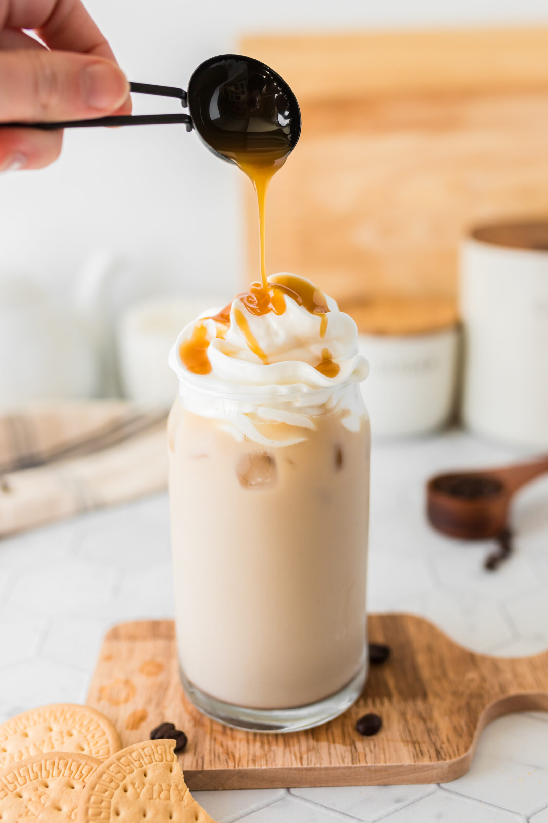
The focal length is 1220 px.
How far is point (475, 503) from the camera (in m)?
0.654
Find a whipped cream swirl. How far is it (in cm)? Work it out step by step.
Position in the image: (273, 345)
Opposite edges: (171, 353), (357, 340)
Size in the image = sqrt((357 - 171)^2 + (353 - 340)^2) = 186 px
Physical size: about 7.2 cm
Depth = focal length * physical size / size in the image = 1220 * 7.2 / 186 = 47.2 cm
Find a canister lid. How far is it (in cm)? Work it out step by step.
Position in the image: (402, 314)
Opposite edges: (343, 310), (458, 314)
Size in the image = sqrt((458 - 343)^2 + (314 - 310)^2) = 115 px
Physical size: about 7.3 cm
Depth = focal length * physical size / size in the image = 1220 * 7.3 / 115 = 77.4 cm
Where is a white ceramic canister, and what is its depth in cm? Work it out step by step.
Position in the image: (408, 363)
Opposite edges: (404, 299), (412, 434)
Size in the image = sqrt((412 - 404)^2 + (434 - 299)^2) = 135 px
Physical size: about 8.5 cm
Depth = focal length * physical size / size in the image = 1220 * 8.5 / 135 = 76.8 cm
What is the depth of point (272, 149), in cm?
48.7
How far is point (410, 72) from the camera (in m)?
0.766
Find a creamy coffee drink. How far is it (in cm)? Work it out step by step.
Position in the image: (270, 508)
Opposite edges: (270, 277), (270, 728)
Size in the image = 728 - 277 = 451 px
Physical size: about 17.8 cm
Depth = focal length * physical size / size in the image = 1220 * 17.8 / 451 = 48.2 cm
